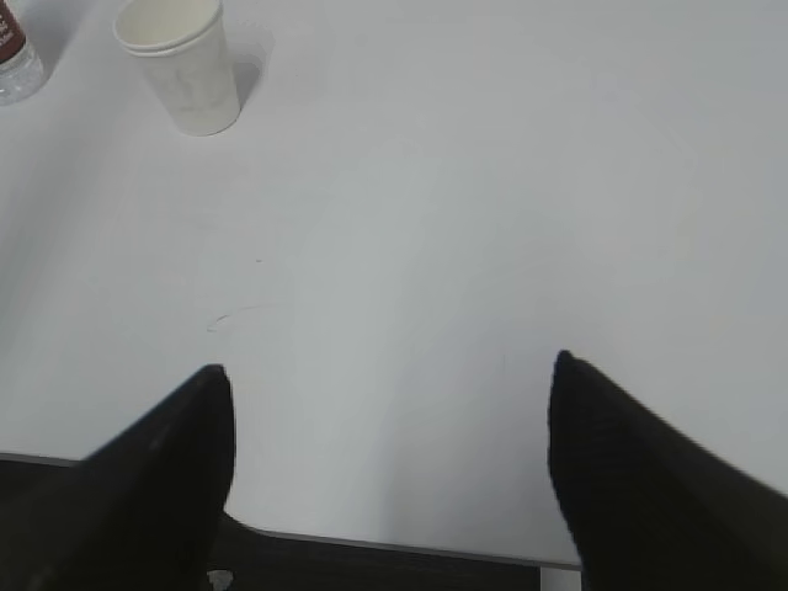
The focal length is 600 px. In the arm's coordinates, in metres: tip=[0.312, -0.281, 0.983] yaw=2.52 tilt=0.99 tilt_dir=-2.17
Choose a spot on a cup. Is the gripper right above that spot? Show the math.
Cup: at (180, 64)
Going straight down, the gripper lands at: (402, 556)
Gap right in the image ~ -0.142 m
Gap up in the image ~ 0.299 m
Image right, in the arm's axes = (cos(yaw), sin(yaw)) = (cos(2.52), sin(2.52)) = (-0.813, 0.582)
Image up, in the arm's axes = (-sin(yaw), cos(yaw)) = (-0.582, -0.813)
Move = gap right * image right + gap up * image up = -0.142 * (-0.813, 0.582) + 0.299 * (-0.582, -0.813) = (-0.059, -0.326) m
New position = tip + move = (0.312, -0.281) + (-0.059, -0.326) = (0.253, -0.607) m
Length of the move = sqrt((-0.059)**2 + (-0.326)**2) = 0.331 m
Lined up (within 0.02 m)? 0.331 >= 0.02, so no
